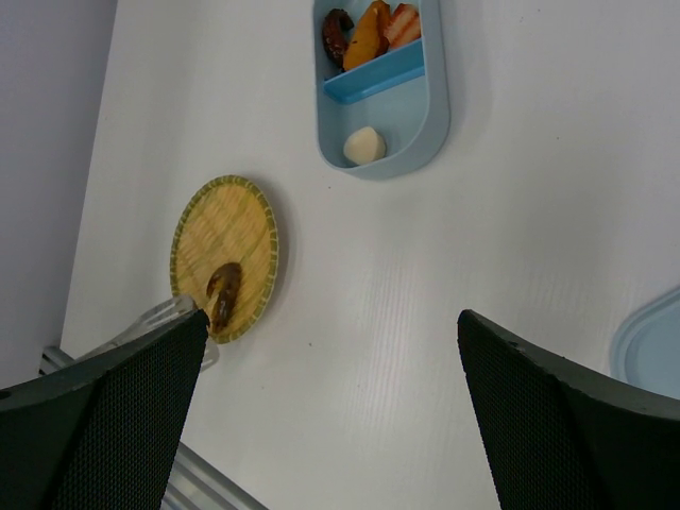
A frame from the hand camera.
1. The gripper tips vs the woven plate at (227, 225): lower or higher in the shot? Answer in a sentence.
The gripper tips are lower in the shot.
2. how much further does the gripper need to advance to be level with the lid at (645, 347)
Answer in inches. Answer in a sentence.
The gripper's remaining advance to be level with the lid at (645, 347) is 1.1 in.
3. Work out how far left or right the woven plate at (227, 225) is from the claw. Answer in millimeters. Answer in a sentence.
The lateral offset of the woven plate at (227, 225) from the gripper fingertips is 118 mm to the left.
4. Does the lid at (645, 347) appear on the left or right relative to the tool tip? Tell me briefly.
The lid at (645, 347) is positioned to the gripper's right.
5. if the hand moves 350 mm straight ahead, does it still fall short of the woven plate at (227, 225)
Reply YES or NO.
NO
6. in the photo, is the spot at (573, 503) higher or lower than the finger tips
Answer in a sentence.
In the photo, the spot at (573, 503) appears lower than the finger tips.
